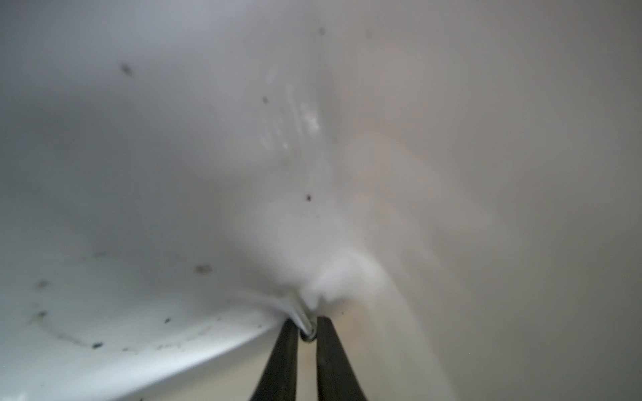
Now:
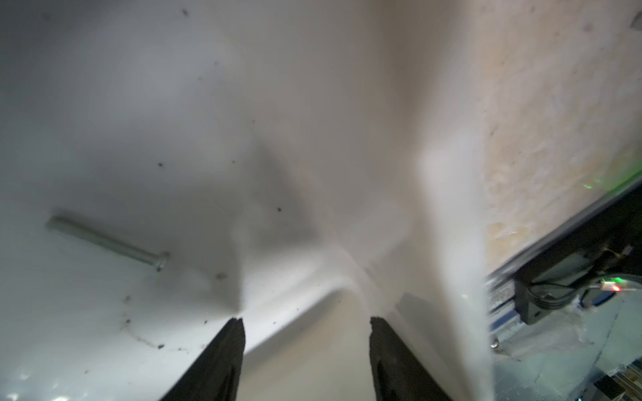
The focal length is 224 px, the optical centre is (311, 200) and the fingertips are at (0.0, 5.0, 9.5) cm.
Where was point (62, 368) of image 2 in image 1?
out of view
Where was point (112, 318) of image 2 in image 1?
[22, 309]
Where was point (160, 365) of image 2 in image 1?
[95, 368]
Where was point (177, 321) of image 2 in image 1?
[125, 320]
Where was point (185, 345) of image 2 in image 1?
[134, 345]
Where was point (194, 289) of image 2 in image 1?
[164, 285]
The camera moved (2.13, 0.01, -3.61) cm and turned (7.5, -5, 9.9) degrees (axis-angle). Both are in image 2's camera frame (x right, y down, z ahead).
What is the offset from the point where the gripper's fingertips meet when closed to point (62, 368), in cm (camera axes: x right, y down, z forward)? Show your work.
Match in image 1: out of view, so can't triangulate
Depth by eye ≈ 9.0 cm
Right of the camera ≈ -10.1 cm
Down from the camera ≈ 6.4 cm
From the fingertips = (right, down, depth) − fingertips = (-10.1, 6.4, 9.0) − (0.0, 5.0, 9.5) = (-10.1, 1.4, -0.5) cm
Between the fingers? no
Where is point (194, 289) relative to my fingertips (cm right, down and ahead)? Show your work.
Match in image 1: (164, 285)
Lens distortion: small
Without the rotation = (164, 285) rotated by (-7.5, 5, -9.9) degrees = (201, 338)
Shift in y = 338 − 289 = 49 px
Pixels from centre = 338 − 200 = 138 px
Depth = (focal length × move down − pixels from centre × move ahead) ÷ shift = (224 × 0.01 − 138 × (-3.61)) ÷ 49 = (2.24 − (-498.18)) ÷ 49 = 500.42 ÷ 49 = 10.2 cm
Right of the camera ≈ -5.3 cm
Down from the camera ≈ 3.8 cm
From the fingertips = (right, down, depth) − fingertips = (-5.3, 3.8, 10.2) − (0.0, 5.0, 9.5) = (-5.3, -1.2, 0.7) cm
Between the fingers? no
